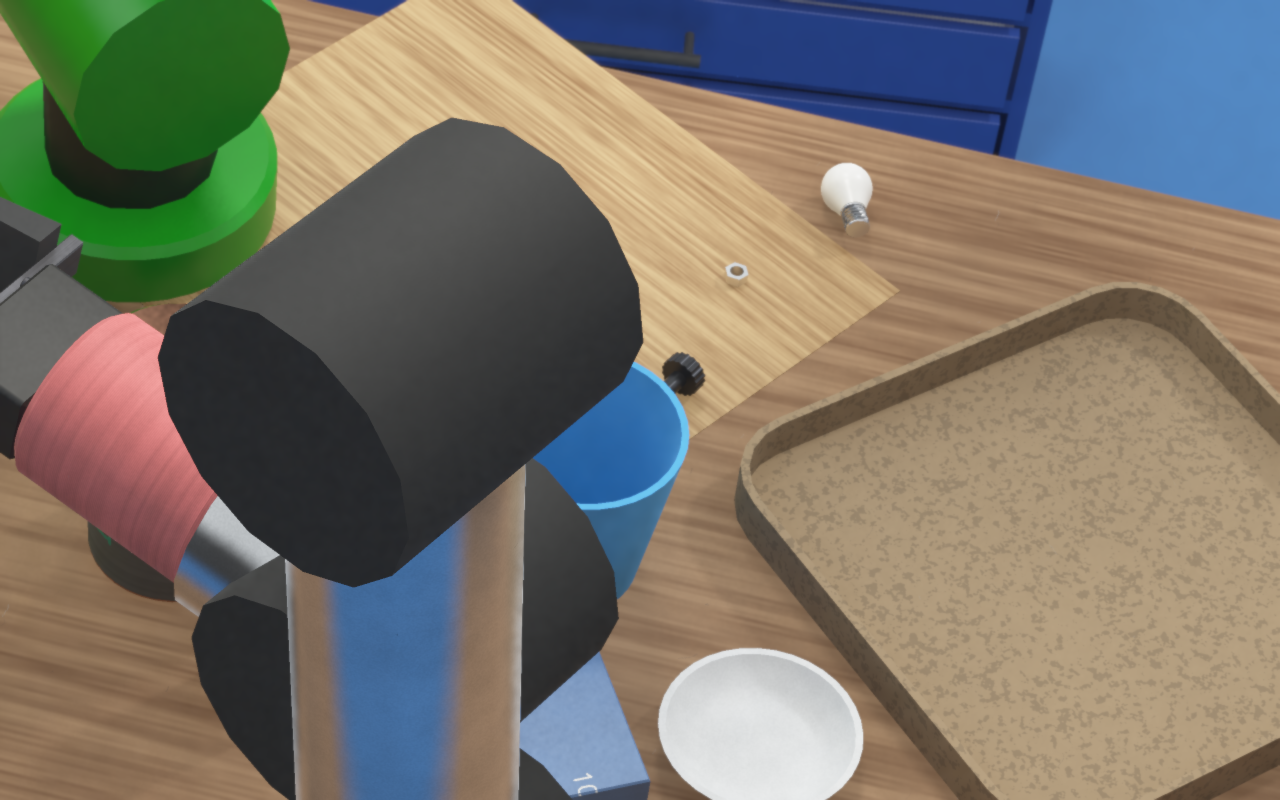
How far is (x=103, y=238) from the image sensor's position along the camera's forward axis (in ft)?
5.35

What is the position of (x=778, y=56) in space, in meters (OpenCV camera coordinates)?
(0.112, -0.277, 2.994)

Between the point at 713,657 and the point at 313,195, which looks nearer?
the point at 713,657

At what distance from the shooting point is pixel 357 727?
116.6 cm

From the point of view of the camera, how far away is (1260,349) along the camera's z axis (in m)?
1.70

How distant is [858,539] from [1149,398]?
0.543 ft

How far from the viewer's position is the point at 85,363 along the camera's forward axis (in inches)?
48.94

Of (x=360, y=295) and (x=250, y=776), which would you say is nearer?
(x=360, y=295)

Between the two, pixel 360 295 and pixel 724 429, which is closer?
pixel 360 295

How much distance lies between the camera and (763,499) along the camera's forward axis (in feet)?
5.28

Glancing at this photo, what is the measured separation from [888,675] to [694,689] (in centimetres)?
8.0

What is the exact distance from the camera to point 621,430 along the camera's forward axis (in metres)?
1.56

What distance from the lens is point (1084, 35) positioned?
3257mm

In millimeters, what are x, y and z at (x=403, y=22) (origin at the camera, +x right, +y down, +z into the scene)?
(-114, -182, 1795)

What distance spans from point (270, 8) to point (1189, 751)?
1.624ft

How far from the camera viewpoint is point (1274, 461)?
1653 millimetres

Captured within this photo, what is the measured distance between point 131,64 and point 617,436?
256mm

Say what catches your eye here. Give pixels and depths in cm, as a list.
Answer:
- bowl (760, 727): 152.3 cm
